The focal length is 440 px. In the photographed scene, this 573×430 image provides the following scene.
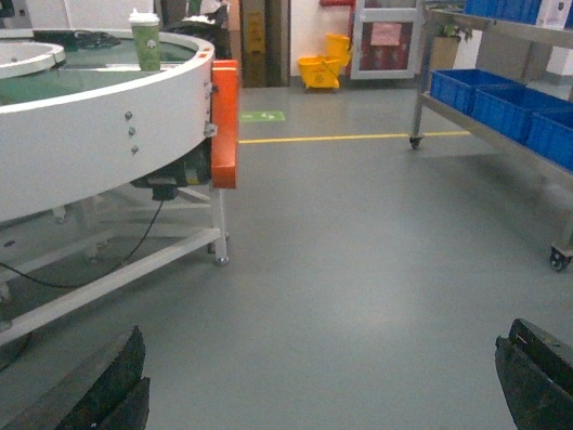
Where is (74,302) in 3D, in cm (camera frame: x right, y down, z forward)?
(-69.1, 28.7, 141.4)

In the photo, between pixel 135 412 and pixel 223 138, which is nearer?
pixel 135 412

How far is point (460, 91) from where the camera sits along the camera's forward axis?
2532 millimetres

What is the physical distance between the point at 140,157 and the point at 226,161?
1.220 ft

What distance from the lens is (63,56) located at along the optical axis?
164.9 centimetres

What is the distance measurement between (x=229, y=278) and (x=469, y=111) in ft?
5.502

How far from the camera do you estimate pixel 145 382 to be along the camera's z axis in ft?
0.339

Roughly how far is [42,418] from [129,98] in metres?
1.136

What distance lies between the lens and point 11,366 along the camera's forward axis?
1.378m

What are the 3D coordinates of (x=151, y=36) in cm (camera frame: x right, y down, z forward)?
(-40.5, -53.6, 133.1)

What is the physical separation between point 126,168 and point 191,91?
329 millimetres

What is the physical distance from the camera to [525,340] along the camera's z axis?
98 mm

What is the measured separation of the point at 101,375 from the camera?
7.9cm

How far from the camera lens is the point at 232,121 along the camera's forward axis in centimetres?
149.8

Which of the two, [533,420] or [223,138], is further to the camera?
[223,138]

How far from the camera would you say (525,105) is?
244.1cm

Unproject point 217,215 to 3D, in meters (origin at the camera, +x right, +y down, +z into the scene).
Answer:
(-0.277, 0.001, 1.761)

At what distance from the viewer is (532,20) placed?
2.092 metres

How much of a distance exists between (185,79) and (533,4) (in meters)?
1.755

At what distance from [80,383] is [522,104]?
2.825 meters
